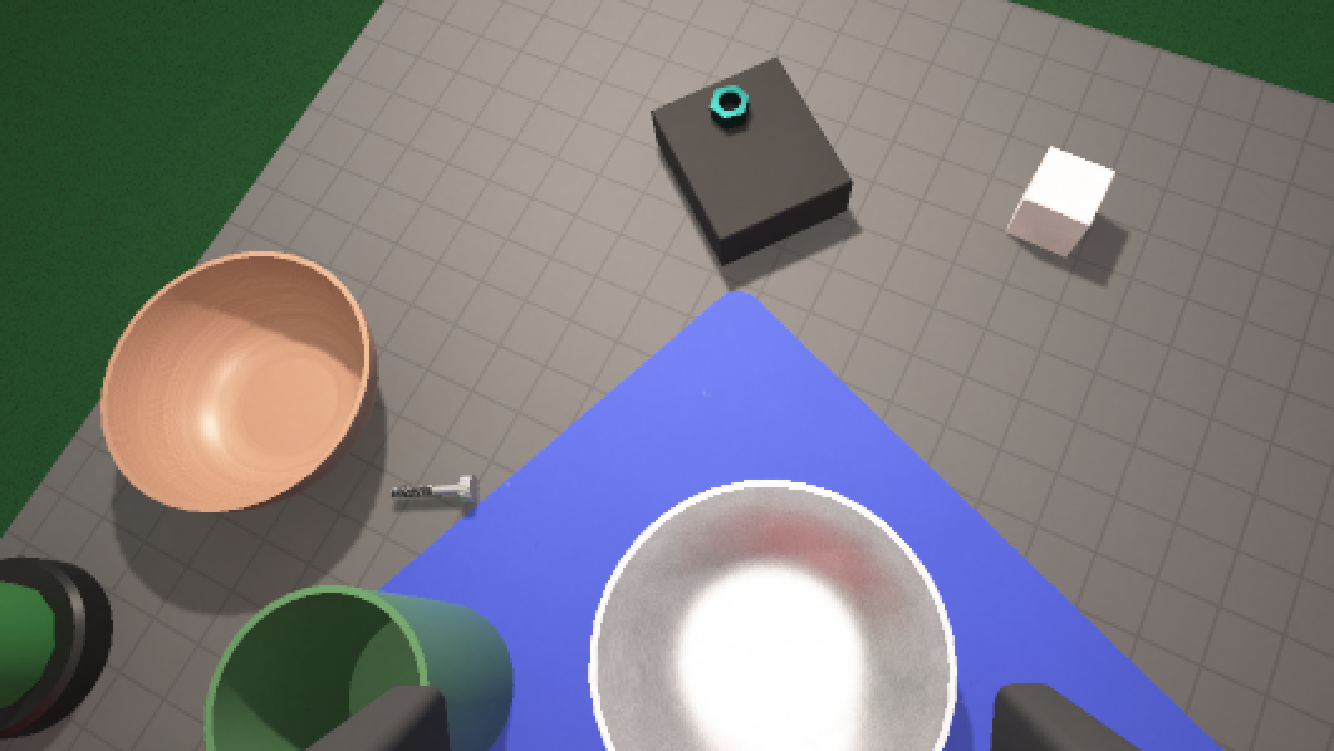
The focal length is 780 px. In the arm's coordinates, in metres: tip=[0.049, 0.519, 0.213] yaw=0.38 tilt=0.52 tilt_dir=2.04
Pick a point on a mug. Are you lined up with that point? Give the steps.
Mug: pixel (340, 671)
Where the gripper would land: (749, 672)
Gap right in the picture ≈ -0.198 m
Gap up in the picture ≈ 0.000 m
Picture right, in the arm's axes = (cos(yaw), sin(yaw)) = (cos(0.38), sin(0.38)) = (0.929, 0.371)
Picture up, in the arm's axes = (-sin(yaw), cos(yaw)) = (-0.371, 0.929)
Move = gap right × picture right + gap up × picture up = -0.198 × (0.929, 0.371) + 0.000 × (-0.371, 0.929) = (-0.184, -0.073) m
Target = tip + move = (0.049, 0.519) + (-0.184, -0.073) = (-0.135, 0.446) m
Distance to move = √((-0.184)² + (-0.073)²) = 0.198 m
Lined up (within 0.02 m)? 0.198 ≥ 0.02, so no
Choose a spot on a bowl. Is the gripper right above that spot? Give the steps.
Bowl: pixel (772, 671)
Where the gripper would land: (749, 672)
Gap right in the picture ≈ 0.011 m
Gap up in the picture ≈ 0.000 m
Picture right, in the arm's axes = (cos(yaw), sin(yaw)) = (cos(0.38), sin(0.38)) = (0.929, 0.371)
Picture up, in the arm's axes = (-sin(yaw), cos(yaw)) = (-0.371, 0.929)
Move = gap right × picture right + gap up × picture up = 0.011 × (0.929, 0.371) + 0.000 × (-0.371, 0.929) = (0.010, 0.004) m
Target = tip + move = (0.049, 0.519) + (0.010, 0.004) = (0.059, 0.523) m
Distance to move = √(0.010² + 0.004²) = 0.011 m
Lined up (within 0.02 m)? 0.011 < 0.02, so yes
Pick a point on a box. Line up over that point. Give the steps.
Box: pixel (752, 164)
Where the gripper would land: (749, 672)
Gap right in the picture ≈ 0.007 m
Gap up in the picture ≈ 0.265 m
Picture right, in the arm's axes = (cos(yaw), sin(yaw)) = (cos(0.38), sin(0.38)) = (0.929, 0.371)
Picture up, in the arm's axes = (-sin(yaw), cos(yaw)) = (-0.371, 0.929)
Move = gap right × picture right + gap up × picture up = 0.007 × (0.929, 0.371) + 0.265 × (-0.371, 0.929) = (-0.092, 0.249) m
Target = tip + move = (0.049, 0.519) + (-0.092, 0.249) = (-0.043, 0.768) m
Distance to move = √((-0.092)² + 0.249²) = 0.265 m
Lined up to begin with (within 0.02 m)? 0.265 ≥ 0.02, so no
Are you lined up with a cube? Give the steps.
Cube: pixel (1061, 202)
Where the gripper would land: (749, 672)
Gap right in the picture ≈ 0.165 m
Gap up in the picture ≈ 0.231 m
Picture right, in the arm's axes = (cos(yaw), sin(yaw)) = (cos(0.38), sin(0.38)) = (0.929, 0.371)
Picture up, in the arm's axes = (-sin(yaw), cos(yaw)) = (-0.371, 0.929)
Move = gap right × picture right + gap up × picture up = 0.165 × (0.929, 0.371) + 0.231 × (-0.371, 0.929) = (0.068, 0.276) m
Target = tip + move = (0.049, 0.519) + (0.068, 0.276) = (0.117, 0.795) m
Distance to move = √(0.068² + 0.276²) = 0.284 m
Lined up (within 0.02 m)? 0.284 ≥ 0.02, so no
